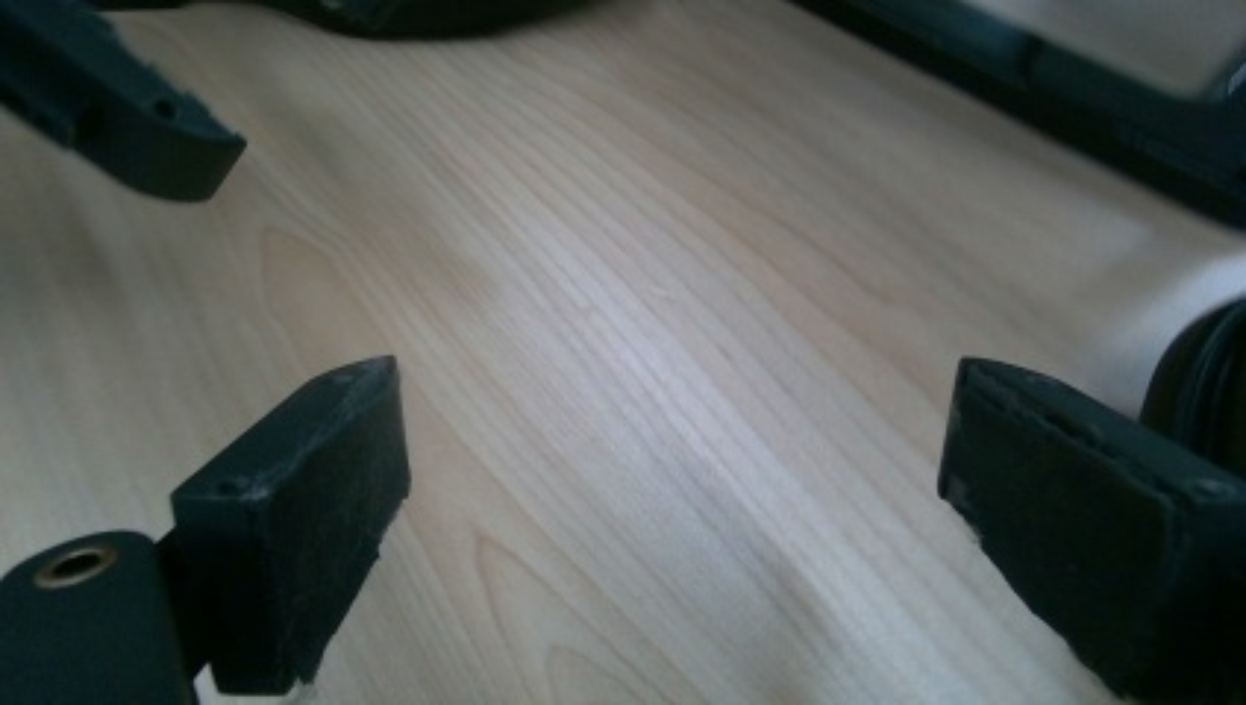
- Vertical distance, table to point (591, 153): 0.000 m.
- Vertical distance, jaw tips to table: 0.054 m.
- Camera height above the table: 0.156 m.
